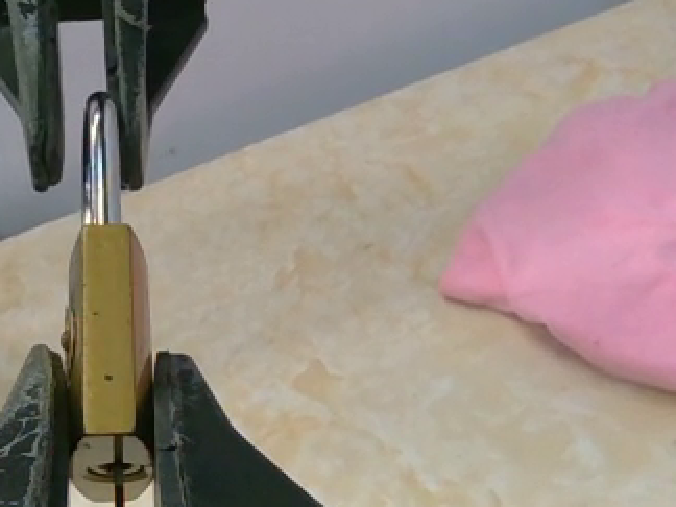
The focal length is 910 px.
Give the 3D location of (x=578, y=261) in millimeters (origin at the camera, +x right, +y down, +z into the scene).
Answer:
(135, 5, 559)

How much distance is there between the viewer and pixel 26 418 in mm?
103

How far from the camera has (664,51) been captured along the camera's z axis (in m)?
0.800

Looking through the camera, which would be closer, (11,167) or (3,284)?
(3,284)

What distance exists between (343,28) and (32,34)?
72.9 centimetres

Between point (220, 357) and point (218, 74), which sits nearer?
point (220, 357)

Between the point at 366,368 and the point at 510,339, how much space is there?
0.287 ft

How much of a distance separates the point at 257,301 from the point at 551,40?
0.390 m

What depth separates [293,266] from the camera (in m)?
0.683

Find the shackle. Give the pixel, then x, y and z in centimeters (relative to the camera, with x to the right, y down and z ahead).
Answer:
[99,155], at (-3.9, -1.6, 14.5)

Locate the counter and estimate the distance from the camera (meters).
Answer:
(355, 343), 0.602 meters

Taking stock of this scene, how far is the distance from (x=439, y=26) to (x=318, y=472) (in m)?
0.517

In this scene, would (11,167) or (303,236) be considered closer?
(303,236)

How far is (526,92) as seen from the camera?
801 mm

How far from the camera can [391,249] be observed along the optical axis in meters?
0.672

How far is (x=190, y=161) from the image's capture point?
35.20 inches

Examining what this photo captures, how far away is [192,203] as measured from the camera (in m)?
0.788

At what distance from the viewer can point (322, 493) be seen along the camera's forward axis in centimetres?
50.9

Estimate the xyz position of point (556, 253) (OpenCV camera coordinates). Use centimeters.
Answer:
(12.5, 0.0, 57.3)
